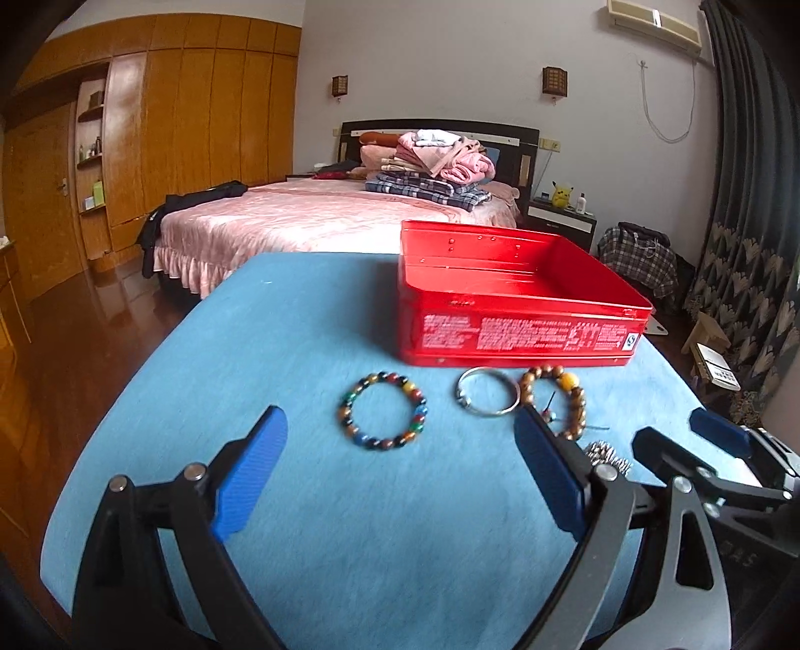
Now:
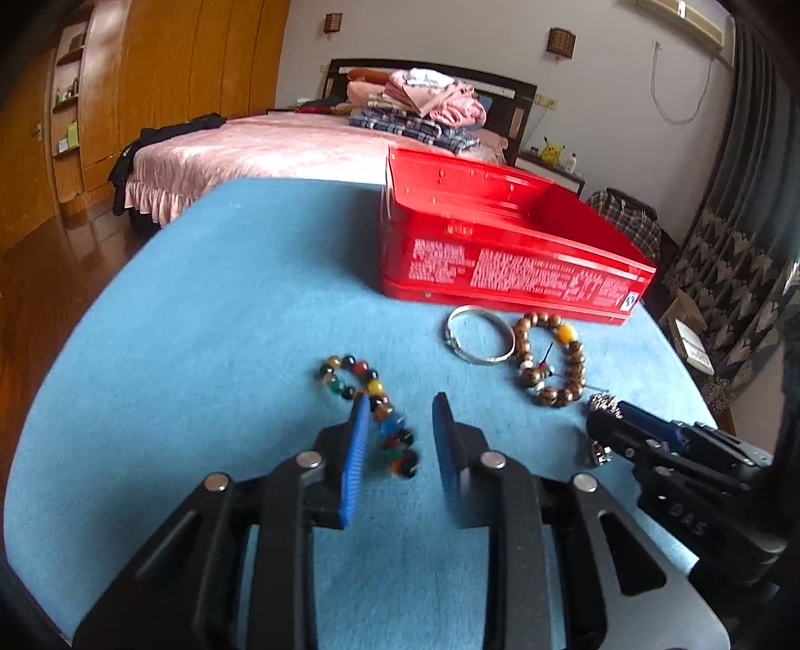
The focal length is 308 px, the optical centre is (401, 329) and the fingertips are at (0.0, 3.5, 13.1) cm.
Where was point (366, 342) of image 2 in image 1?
[388, 405]
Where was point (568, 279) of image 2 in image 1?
[566, 332]
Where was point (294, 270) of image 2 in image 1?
[323, 344]
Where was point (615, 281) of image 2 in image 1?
[613, 326]
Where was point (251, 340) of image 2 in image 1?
[288, 408]
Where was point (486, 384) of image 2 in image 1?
[493, 435]
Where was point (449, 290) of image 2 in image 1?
[460, 354]
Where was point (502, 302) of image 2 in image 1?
[508, 359]
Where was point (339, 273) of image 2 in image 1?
[364, 345]
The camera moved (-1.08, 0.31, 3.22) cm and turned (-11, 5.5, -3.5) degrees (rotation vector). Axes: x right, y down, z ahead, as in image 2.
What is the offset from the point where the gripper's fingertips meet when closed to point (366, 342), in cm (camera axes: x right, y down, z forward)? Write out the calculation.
Match in image 1: (388, 405)
Lens distortion: small
With the camera's turn undone = (388, 405) rotated by (11, -5.5, 3.5) degrees = (356, 343)
Shift in x = 356 - 366 = -10 px
Pixels from centre = 356 - 401 = -45 px
Depth = (focal length · move right - pixels from centre · move ahead) / shift = (308 · (-1.08) - (-45) · 3.22) / (-10) = (-332.64 - (-144.9)) / (-10) = -187.74 / (-10) = 18.8 cm
Right of the camera = (x - centre x) · depth / focal length = (366 - 401) · 18.8 / 308 = -2.1 cm
Down from the camera = (y - centre y) · depth / focal length = (342 - 329) · 18.8 / 308 = 0.8 cm
Offset = (right, down, depth) - fingertips = (-2.1, 0.8, 18.8) - (0.0, 3.5, 13.1) = (-2.1, -2.7, 5.7) cm
Between the fingers? no
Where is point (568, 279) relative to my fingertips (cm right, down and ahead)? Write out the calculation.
Match in image 1: (566, 332)
Lens distortion: large, but it has little effect on this depth
With the camera's turn undone = (566, 332) rotated by (11, -5.5, 3.5) degrees = (533, 282)
Shift in x = 533 - 568 = -35 px
Pixels from centre = 533 - 401 = 132 px
Depth = (focal length · move right - pixels from centre · move ahead) / shift = (308 · (-1.08) - 132 · 3.22) / (-35) = (-332.64 - 425.04) / (-35) = -757.68 / (-35) = 21.6 cm
Right of the camera ≈ 13.2 cm
Down from the camera ≈ -3.9 cm
Offset = (right, down, depth) - fingertips = (13.2, -3.9, 21.6) - (0.0, 3.5, 13.1) = (13.2, -7.4, 8.5) cm
Between the fingers? no
